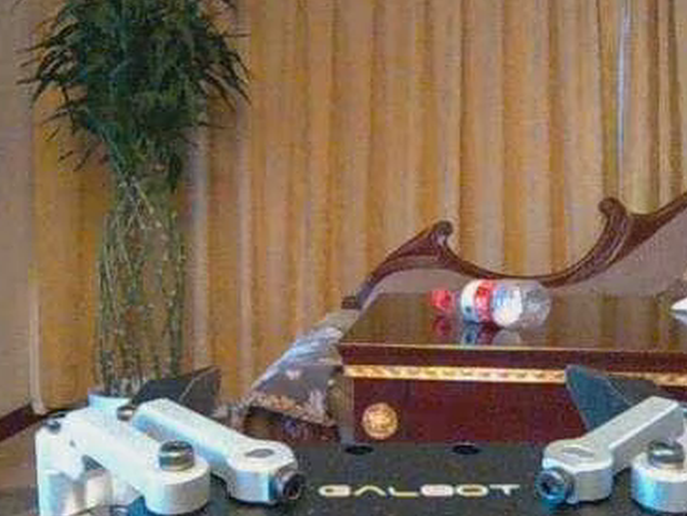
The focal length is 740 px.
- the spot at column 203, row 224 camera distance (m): 3.15
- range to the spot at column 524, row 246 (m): 2.98
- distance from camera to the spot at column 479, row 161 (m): 2.97
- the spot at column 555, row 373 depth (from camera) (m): 0.89
